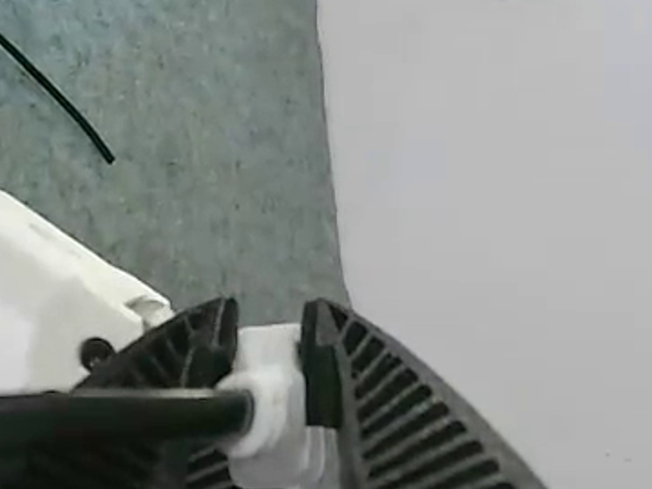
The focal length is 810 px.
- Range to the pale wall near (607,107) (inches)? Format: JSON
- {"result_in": 22.1}
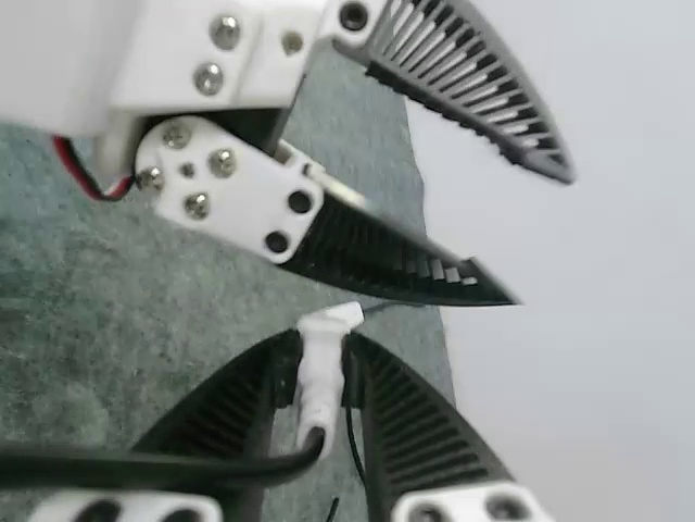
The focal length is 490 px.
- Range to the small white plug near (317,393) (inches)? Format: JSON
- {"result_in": 4.4}
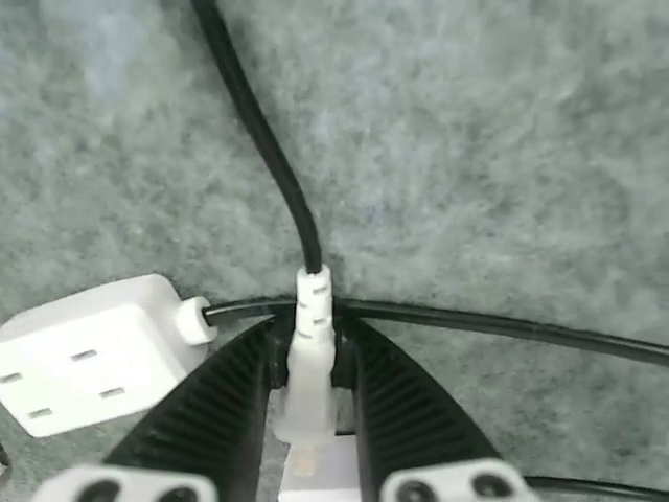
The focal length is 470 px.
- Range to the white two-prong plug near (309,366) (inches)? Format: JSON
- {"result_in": 4.3}
